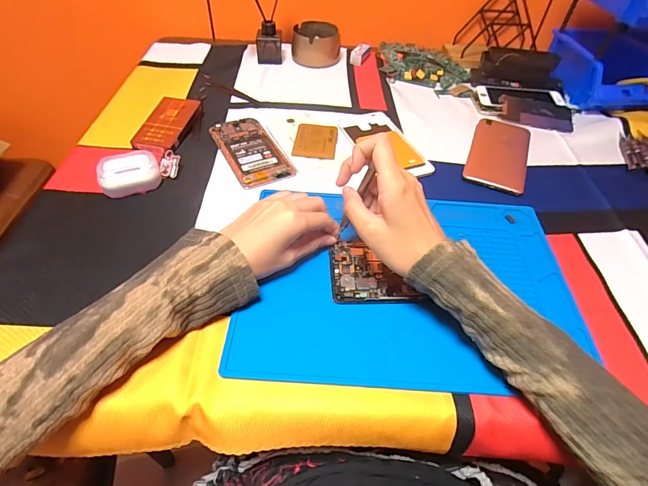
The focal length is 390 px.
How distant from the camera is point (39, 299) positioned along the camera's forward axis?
36.3cm

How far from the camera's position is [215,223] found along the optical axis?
1.400ft

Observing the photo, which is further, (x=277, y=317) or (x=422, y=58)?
(x=422, y=58)

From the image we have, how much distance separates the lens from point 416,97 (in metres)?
0.633

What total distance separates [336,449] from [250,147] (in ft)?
1.215

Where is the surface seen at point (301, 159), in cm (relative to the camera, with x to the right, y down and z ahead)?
(-2.8, -10.8, 50.0)

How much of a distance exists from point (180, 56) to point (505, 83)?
0.569 m

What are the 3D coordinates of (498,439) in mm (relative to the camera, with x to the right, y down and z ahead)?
(137, 154, 306)

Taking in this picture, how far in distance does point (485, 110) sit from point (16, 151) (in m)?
1.203

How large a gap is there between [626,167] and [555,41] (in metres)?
0.286

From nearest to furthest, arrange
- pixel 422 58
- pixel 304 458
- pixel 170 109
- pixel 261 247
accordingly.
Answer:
pixel 261 247 → pixel 304 458 → pixel 170 109 → pixel 422 58

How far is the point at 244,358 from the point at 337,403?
8.5 cm

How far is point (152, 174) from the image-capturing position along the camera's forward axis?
1.495ft

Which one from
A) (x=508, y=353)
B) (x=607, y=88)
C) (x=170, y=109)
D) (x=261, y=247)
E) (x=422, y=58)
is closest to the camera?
(x=508, y=353)

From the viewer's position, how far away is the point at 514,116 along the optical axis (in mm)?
604

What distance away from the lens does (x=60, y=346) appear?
27.6 centimetres

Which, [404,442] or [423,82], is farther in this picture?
[423,82]

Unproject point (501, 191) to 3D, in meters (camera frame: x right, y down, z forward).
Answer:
(0.218, -0.063, 0.481)

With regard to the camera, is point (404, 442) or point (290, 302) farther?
point (290, 302)

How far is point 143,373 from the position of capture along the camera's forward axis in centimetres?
31.0

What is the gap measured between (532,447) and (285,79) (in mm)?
605

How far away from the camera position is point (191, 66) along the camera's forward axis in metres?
0.675

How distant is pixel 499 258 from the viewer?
0.412m
